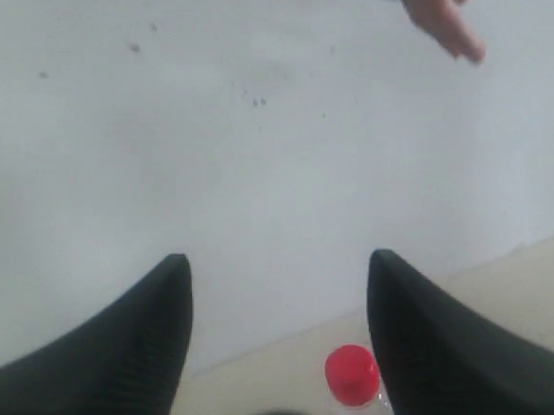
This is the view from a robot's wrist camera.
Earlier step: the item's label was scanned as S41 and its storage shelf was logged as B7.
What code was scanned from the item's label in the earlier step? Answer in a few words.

S41

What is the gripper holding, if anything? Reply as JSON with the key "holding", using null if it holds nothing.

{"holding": null}

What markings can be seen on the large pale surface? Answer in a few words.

Small dark spots or smudges

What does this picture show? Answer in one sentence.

Two blurry dark gripper fingers frame a round red object that looks like a cap, with a pale, marked surface behind it and part of a person's hand at the top right.

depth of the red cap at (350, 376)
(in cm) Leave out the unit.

30.9

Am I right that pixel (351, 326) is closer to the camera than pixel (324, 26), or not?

No.

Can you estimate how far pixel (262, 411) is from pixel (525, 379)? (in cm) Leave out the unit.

55.8

